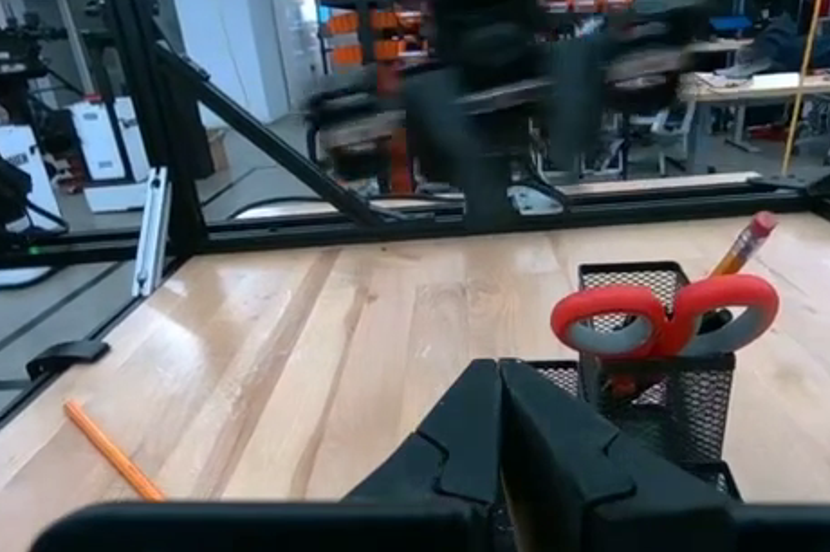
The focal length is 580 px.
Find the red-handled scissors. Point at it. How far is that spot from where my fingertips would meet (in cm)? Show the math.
Where the fingertips would meet: pixel (494, 380), depth ≈ 10.9 cm
Red-handled scissors: pixel (657, 334), depth ≈ 21.0 cm
Forward = object depth - fingertip depth = 21.0 - 10.9 = 10.1 cm
Right of the fingertips ≈ 6.9 cm
Down from the fingertips ≈ 0.1 cm
Total distance = √(forward² + right² + down²) = √(10.1² + 6.9² + 0.1²) = 12.2 cm
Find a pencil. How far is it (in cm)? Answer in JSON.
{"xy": [76, 417], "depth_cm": 40.2}
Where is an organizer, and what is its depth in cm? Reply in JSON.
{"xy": [673, 415], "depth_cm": 24.8}
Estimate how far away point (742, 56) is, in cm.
238.2
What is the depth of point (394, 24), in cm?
245.3
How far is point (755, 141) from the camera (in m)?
3.673
